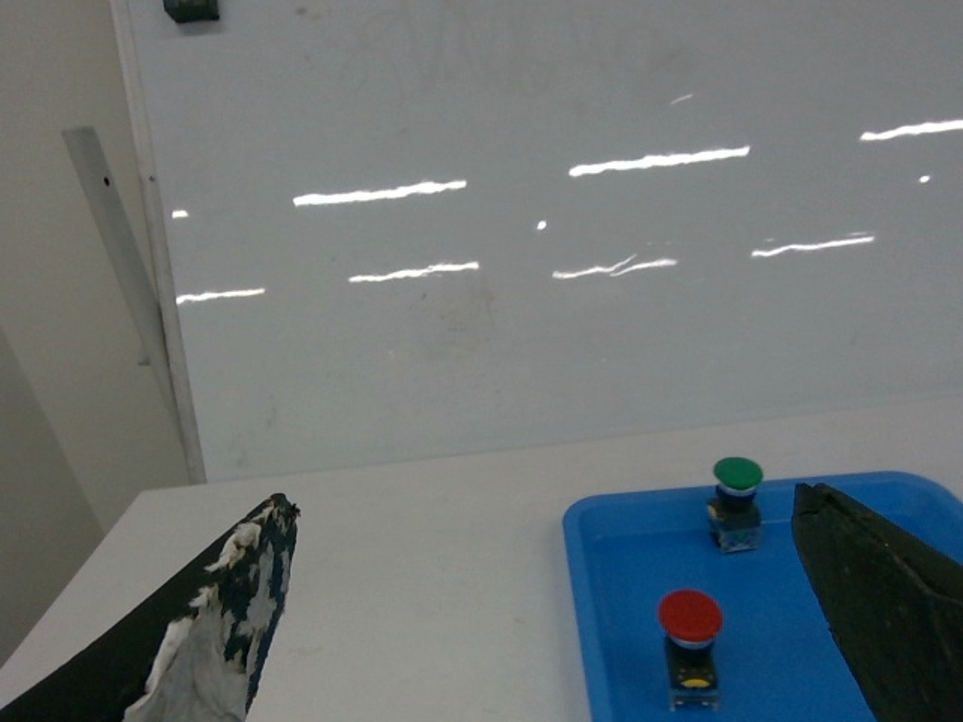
How far across, left or right, is the red cap from the jaws?
A) 10.6 cm to the left
B) 10.6 cm to the right
B) 10.6 cm to the right
The green button right of the gripper?
A) Yes
B) No
A) Yes
Report the red cap's offset above or below the gripper's aim line in the tool frame.
A) 24.0 cm up
B) 24.0 cm down
B) 24.0 cm down
how much further does the gripper need to advance to be level with the green button
A) 16.7 cm
B) 29.6 cm
B) 29.6 cm
Looking down the gripper's axis, how far ahead of the tips is the red cap?
A) 16.1 cm
B) 11.2 cm
A) 16.1 cm
